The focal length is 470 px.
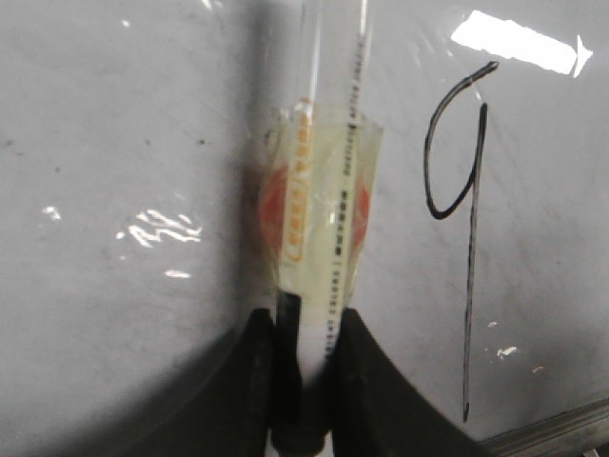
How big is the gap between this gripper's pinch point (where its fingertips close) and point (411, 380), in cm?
5.3

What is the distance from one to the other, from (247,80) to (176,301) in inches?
2.21

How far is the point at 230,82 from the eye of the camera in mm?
114

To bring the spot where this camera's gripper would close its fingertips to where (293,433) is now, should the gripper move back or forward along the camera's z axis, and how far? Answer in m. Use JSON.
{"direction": "back", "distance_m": 0.023}

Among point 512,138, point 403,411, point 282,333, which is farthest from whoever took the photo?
point 512,138

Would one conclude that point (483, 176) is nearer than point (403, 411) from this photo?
No

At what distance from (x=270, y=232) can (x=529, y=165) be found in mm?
124

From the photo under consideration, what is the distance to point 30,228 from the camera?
0.320 ft

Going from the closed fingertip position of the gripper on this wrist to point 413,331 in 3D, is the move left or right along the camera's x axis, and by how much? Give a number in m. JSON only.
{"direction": "right", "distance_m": 0.035}

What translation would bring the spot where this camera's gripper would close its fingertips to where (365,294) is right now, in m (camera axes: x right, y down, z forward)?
(0.019, -0.008, 0.024)

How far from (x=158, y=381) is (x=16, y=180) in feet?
0.18

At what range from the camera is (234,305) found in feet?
0.39

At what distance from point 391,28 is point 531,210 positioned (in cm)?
9.1

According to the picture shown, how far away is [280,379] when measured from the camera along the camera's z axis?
0.10m

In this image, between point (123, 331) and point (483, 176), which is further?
point (483, 176)

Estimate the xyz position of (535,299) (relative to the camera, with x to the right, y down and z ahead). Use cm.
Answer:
(9.0, 3.5, 18.5)

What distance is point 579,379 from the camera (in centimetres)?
20.8

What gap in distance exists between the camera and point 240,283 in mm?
119

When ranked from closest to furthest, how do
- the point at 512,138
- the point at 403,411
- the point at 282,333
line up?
the point at 403,411 → the point at 282,333 → the point at 512,138

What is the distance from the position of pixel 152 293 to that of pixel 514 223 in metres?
0.13

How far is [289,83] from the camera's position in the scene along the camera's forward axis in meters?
0.12

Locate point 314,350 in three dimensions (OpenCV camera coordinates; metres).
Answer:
(0.002, 0.028, 0.093)

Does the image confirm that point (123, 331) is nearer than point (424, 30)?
Yes

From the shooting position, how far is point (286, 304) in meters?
0.09

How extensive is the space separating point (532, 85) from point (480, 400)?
117 mm

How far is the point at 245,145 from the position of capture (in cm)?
11.7

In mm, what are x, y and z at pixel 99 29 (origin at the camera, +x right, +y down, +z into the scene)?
(-43, -38, 100)
